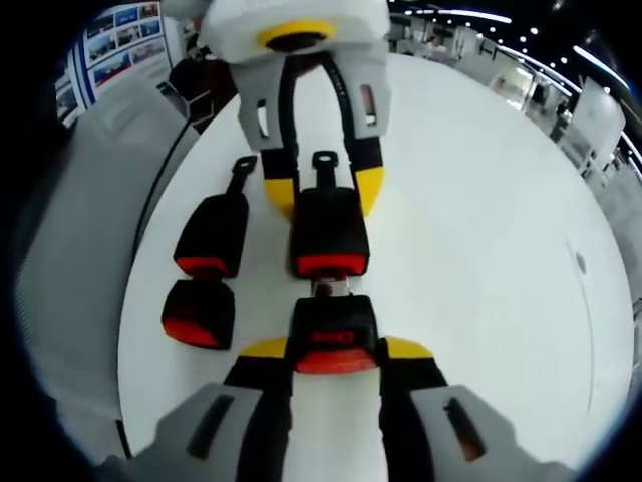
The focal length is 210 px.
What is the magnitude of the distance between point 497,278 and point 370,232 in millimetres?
129

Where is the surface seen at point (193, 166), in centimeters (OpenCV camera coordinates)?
(-19.0, -11.3, 24.0)

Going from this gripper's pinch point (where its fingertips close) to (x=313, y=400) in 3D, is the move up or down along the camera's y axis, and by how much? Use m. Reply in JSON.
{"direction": "down", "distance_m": 0.037}

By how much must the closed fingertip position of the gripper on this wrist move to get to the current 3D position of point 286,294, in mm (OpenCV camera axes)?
(-34, -27, 22)

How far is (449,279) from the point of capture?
150 mm

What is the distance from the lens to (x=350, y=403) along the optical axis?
10.8 cm

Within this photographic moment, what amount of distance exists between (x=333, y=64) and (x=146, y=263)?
0.24m

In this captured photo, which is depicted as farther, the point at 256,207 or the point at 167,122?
the point at 167,122

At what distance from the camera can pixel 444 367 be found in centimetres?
11.5

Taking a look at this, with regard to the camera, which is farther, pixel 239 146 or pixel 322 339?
pixel 239 146

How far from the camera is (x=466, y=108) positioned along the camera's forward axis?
1.215 ft

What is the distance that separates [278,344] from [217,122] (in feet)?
1.34

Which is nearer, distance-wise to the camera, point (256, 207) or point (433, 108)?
point (256, 207)

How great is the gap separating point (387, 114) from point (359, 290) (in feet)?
0.40

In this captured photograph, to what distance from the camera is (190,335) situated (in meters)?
0.11

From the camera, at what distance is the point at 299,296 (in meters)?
0.15

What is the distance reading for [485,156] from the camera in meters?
0.25

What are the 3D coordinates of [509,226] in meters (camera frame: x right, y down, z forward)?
(0.208, -0.023, 0.177)

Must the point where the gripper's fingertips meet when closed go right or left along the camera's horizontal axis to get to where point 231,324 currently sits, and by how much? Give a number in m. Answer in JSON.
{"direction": "left", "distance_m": 0.071}

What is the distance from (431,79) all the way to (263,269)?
2.728ft

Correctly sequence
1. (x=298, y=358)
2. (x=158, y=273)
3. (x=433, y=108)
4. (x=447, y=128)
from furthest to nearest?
(x=433, y=108), (x=447, y=128), (x=158, y=273), (x=298, y=358)

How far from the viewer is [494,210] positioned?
188 millimetres

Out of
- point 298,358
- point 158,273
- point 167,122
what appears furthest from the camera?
point 167,122

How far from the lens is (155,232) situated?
182 mm

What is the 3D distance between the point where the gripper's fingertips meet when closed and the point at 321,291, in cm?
3.5

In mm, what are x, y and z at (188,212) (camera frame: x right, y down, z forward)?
(-153, -37, 194)

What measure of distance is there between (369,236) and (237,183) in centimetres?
14.8
